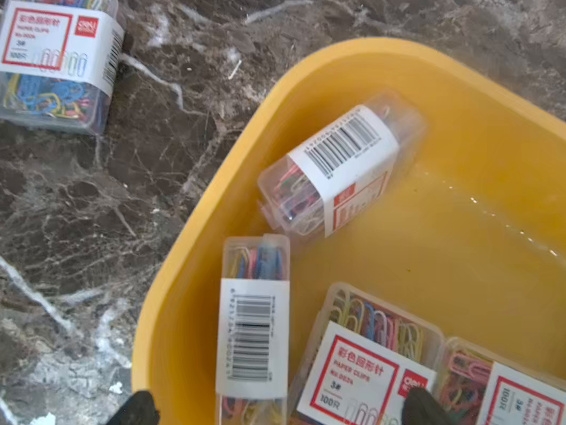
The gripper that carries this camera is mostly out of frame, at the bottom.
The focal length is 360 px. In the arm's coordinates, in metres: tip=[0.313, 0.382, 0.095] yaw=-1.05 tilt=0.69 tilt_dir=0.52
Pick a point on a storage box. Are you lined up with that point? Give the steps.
Storage box: pixel (380, 48)
Where the gripper would land if lowered vertically: (282, 393)
Error right in the image ≈ 0.036 m
Error up in the image ≈ 0.111 m
Image right, in the arm's axes = (cos(yaw), sin(yaw)) = (cos(-1.05), sin(-1.05)) = (0.498, -0.867)
Image up, in the arm's axes = (-sin(yaw), cos(yaw)) = (0.867, 0.498)
Move = error right × image right + error up × image up = 0.036 × (0.498, -0.867) + 0.111 × (0.867, 0.498) = (0.114, 0.024) m
Goal = tip + move = (0.313, 0.382) + (0.114, 0.024) = (0.427, 0.406) m
Distance to move = √(0.114² + 0.024²) = 0.116 m
Lined up (within 0.02 m)? 0.116 ≥ 0.02, so no
